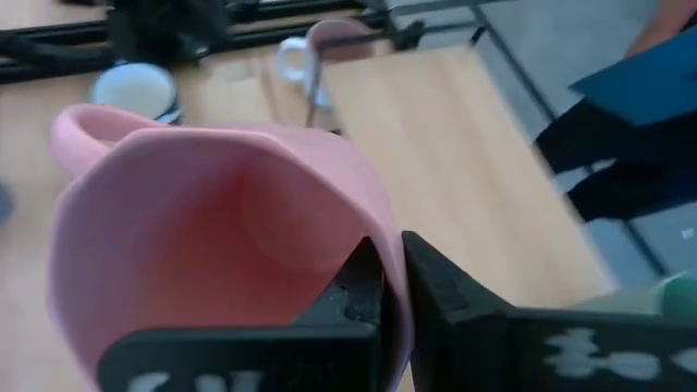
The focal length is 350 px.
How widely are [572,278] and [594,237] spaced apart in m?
1.451

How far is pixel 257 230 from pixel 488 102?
324mm

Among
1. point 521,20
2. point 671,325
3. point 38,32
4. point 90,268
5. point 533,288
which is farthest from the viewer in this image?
point 521,20

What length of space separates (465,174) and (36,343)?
460 millimetres

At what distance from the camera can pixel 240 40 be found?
0.541 meters

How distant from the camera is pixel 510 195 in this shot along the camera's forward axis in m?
0.345

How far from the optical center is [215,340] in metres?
0.035

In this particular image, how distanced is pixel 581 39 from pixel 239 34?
7.278 ft

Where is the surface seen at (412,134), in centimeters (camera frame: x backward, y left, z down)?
(-35.7, -6.5, -6.2)

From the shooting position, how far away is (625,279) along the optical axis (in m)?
1.444

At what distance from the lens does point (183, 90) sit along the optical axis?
0.503 metres

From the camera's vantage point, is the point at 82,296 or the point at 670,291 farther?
the point at 670,291

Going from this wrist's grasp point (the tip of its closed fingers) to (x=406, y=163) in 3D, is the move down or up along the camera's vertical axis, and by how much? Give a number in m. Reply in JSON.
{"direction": "up", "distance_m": 0.049}

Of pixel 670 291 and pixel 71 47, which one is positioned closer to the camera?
pixel 670 291

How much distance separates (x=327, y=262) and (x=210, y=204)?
5.5 centimetres

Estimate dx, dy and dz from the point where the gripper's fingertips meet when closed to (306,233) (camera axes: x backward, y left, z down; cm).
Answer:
(-4.9, 2.9, -0.2)

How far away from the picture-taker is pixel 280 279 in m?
0.155

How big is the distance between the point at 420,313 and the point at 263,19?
23.77 inches

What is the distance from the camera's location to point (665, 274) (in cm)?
149.1

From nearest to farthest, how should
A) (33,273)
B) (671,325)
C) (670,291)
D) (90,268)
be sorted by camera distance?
(671,325) < (90,268) < (670,291) < (33,273)

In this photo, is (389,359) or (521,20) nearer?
(389,359)

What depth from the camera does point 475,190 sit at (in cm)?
34.2

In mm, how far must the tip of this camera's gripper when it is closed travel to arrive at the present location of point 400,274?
28

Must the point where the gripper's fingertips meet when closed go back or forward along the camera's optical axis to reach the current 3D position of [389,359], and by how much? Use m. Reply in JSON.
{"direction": "back", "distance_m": 0.028}

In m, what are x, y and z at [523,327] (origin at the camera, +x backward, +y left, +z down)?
(-0.038, -0.019, 0.014)

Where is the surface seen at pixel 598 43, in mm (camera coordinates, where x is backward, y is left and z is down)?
(-2052, -1461, -892)

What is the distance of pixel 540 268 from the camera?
31.8cm
